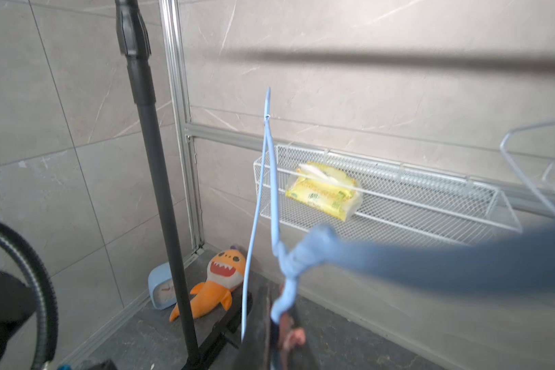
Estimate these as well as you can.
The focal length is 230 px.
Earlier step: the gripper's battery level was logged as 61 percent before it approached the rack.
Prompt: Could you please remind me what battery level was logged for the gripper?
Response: The gripper's battery level was logged as 61 percent.

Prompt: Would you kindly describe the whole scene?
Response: The view shows a corner with grey tiled walls and a dark floor, with a wire mesh rack along one wall holding a yellow packet. An orange shark-like plush toy with an open mouth sits in the corner beside a light blue object. A dark upright pole stands on the left, and a blurry light blue branching object reaches across the foreground.

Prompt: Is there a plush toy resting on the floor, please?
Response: Yes, there is.

Prompt: Let me know the length of the yellow packet near column 324, row 191.
Response: Around 12.8 centimeters.

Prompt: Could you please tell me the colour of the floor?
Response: Dark grey.

Prompt: The yellow packet near column 324, row 191: how wide?
Response: Around 8.9 centimeters.

